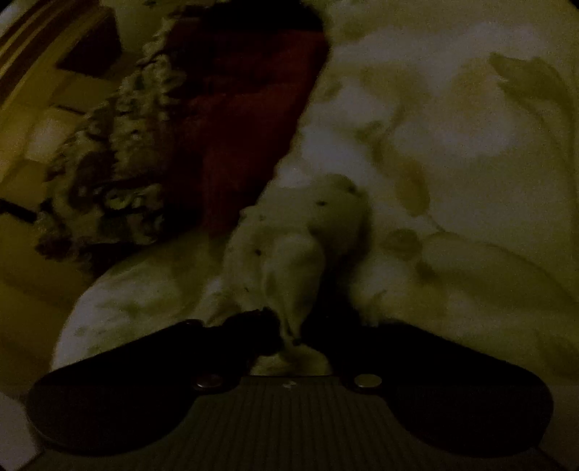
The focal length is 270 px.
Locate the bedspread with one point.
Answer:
(470, 180)

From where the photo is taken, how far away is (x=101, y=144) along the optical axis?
341mm

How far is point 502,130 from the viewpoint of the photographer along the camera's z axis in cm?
6.5

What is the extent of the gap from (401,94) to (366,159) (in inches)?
1.73

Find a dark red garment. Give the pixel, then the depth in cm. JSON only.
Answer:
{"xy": [245, 126], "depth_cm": 30.3}

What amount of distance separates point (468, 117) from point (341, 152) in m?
0.100

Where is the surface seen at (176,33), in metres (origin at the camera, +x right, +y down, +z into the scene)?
(-0.164, -0.299, 0.278)

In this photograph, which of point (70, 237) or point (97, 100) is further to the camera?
point (97, 100)

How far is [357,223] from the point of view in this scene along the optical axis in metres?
0.111

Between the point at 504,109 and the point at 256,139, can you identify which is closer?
the point at 504,109

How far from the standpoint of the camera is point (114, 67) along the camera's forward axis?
1.461 meters

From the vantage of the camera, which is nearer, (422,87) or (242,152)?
(422,87)

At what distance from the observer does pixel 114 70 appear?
4.800 ft

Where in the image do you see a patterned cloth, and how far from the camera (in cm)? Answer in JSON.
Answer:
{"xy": [108, 180], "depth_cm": 33.6}

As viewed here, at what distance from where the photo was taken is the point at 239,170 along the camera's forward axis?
32.9 centimetres

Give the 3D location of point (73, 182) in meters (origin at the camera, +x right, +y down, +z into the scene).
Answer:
(-0.338, -0.094, 0.317)

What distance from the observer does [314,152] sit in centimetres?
21.7

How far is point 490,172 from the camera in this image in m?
0.068

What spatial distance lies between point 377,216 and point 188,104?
318 millimetres

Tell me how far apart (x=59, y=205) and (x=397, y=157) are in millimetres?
458
